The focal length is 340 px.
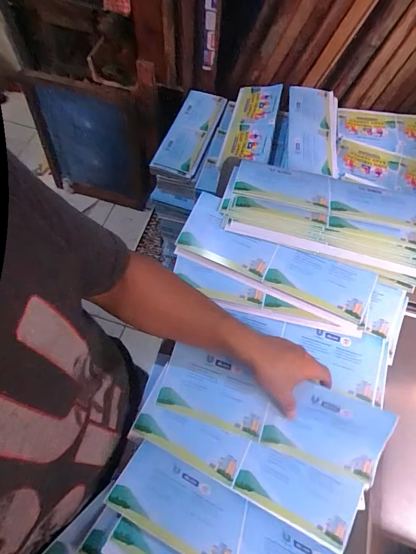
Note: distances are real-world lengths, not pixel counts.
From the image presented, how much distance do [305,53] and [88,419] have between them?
110.5 centimetres

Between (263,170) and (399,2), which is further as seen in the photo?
(399,2)

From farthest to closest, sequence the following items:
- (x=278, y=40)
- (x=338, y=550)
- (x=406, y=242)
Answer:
(x=278, y=40)
(x=406, y=242)
(x=338, y=550)

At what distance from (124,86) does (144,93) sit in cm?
11.3

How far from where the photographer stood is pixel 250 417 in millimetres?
478

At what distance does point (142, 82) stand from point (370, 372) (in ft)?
4.36

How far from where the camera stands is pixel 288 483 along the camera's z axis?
450mm

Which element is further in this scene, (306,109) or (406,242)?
(306,109)

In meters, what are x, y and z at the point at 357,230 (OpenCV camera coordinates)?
(0.238, -0.074, 0.546)

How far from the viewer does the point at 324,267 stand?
20.78 inches

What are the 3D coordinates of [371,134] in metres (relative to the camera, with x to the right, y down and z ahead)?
(0.437, -0.380, 0.914)

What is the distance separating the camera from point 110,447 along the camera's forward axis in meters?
0.41

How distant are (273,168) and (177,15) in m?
0.80

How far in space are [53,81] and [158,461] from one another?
1571 millimetres

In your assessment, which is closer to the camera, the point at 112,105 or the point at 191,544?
the point at 191,544

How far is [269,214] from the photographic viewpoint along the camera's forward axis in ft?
1.83

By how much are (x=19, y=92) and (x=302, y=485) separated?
175.2 cm

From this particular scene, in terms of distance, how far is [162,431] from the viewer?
1.553 feet

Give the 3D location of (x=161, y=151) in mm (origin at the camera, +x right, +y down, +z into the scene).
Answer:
(-130, -350, 955)

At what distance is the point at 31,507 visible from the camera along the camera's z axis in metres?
0.28

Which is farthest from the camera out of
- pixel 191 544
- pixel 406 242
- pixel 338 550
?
pixel 406 242

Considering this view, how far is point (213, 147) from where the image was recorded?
0.97 metres

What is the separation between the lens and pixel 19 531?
278mm
